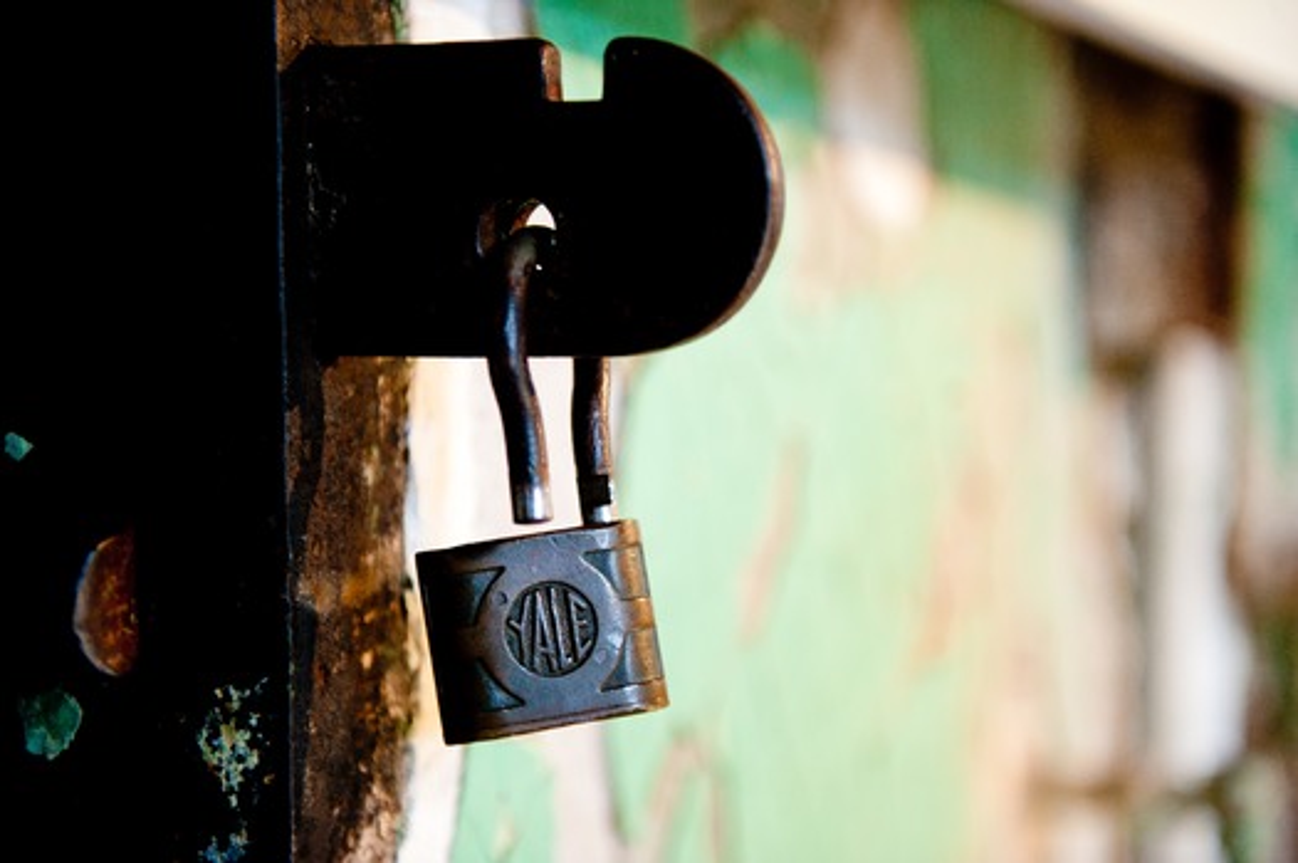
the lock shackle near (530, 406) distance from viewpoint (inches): 15.4
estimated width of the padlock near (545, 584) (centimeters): 3.8
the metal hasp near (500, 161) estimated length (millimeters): 81
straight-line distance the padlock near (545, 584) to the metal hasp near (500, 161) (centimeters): 7.1
